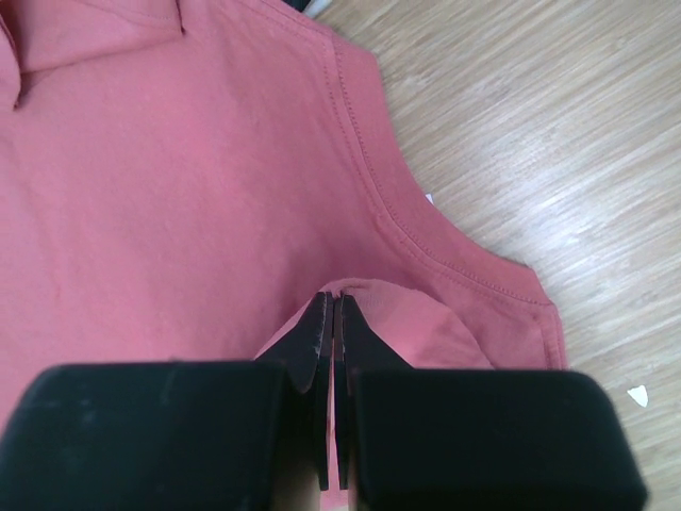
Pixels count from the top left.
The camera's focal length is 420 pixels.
**Depth estimate for point (225,56), please. I need it in cm. Just the number.**
24.1

**Need depth of point (327,263) from the camera. I need it in cm. Just the number.**
25.9

**Along the viewing direction, how far away is point (497,228)? I need it in cm. Just the number.**
23.8

**What's the range from the camera to point (634,309)? I need it in cm. Just the number.**
23.5

**Checking: how far is point (487,214) from my camera right now? I need it in cm. Just the number.**
23.8

**Point (634,309) to point (497,228), how far? I need it in cm. Just the number.**
9.1

